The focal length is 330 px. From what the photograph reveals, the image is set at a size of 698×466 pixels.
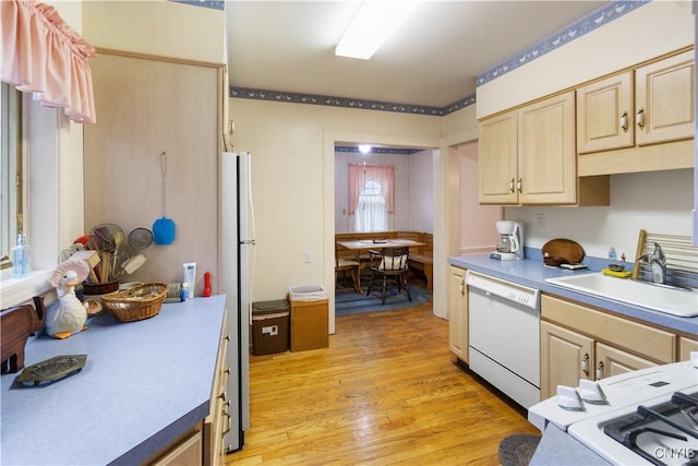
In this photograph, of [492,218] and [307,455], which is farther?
[492,218]

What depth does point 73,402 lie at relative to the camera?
81 centimetres

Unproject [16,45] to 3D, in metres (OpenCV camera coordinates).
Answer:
(-1.06, -0.60, 1.04)

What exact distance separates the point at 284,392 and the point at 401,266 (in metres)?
2.77

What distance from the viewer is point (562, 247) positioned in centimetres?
248

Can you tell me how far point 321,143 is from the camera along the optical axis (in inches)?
138

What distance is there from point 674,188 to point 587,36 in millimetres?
1044

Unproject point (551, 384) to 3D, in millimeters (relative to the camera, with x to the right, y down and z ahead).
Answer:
(1185, 888, 1926)

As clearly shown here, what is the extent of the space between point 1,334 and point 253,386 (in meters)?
1.90

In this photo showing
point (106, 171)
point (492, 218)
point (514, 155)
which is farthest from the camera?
point (492, 218)

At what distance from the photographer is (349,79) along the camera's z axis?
10.2ft

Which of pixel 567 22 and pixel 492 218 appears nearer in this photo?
pixel 567 22

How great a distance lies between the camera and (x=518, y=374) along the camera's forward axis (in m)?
2.15

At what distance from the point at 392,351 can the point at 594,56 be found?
2.71m

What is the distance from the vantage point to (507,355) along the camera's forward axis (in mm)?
2240

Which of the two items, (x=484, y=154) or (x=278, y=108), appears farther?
(x=278, y=108)

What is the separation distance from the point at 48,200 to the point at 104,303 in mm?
493

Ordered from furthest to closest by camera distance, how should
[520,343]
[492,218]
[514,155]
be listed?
[492,218] → [514,155] → [520,343]

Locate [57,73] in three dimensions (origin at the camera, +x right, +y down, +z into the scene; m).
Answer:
(-1.09, -0.60, 1.23)

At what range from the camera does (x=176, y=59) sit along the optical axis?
1.75m

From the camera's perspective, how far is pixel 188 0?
179 centimetres

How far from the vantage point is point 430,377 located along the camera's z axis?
2.66m

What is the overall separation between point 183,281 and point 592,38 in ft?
9.15
